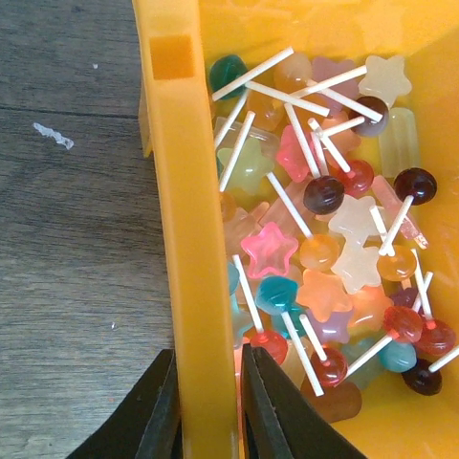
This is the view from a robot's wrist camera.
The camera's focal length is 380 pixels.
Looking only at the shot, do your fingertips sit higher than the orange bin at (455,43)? No.
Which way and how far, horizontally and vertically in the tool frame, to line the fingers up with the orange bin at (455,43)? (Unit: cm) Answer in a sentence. The sideways and vertical offset from the gripper's axis to the orange bin at (455,43) is 8.2 centimeters to the right and 7.7 centimeters up.
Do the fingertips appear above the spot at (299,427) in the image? Yes.
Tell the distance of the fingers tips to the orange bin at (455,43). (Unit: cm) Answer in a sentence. The orange bin at (455,43) sits 13.3 centimeters from the gripper's fingertips.
